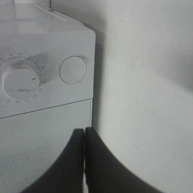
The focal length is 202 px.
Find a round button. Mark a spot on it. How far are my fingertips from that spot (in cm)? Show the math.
Where the fingertips would meet: pixel (81, 142), depth ≈ 12.0 cm
Round button: pixel (72, 69), depth ≈ 24.1 cm
Ahead = object depth − fingertip depth = 24.1 − 12.0 = 12.1 cm
Right of the fingertips ≈ -1.1 cm
Down from the fingertips ≈ -5.6 cm
Distance = √(ahead² + right² + down²) = √(12.1² + (-1.1)² + (-5.6)²) = 13.4 cm
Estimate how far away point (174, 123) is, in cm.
16.2
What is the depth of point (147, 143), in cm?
19.9
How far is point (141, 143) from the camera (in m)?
0.207
